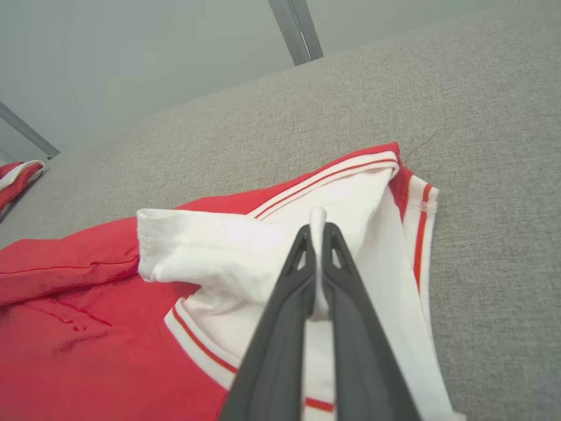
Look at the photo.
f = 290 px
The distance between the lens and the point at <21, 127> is 38 in.
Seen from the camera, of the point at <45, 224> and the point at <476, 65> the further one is the point at <45, 224>.
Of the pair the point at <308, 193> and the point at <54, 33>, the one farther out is the point at <54, 33>.
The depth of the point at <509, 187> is 6 in.
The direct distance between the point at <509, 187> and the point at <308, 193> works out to 4 in.
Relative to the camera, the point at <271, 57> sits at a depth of 25 in.
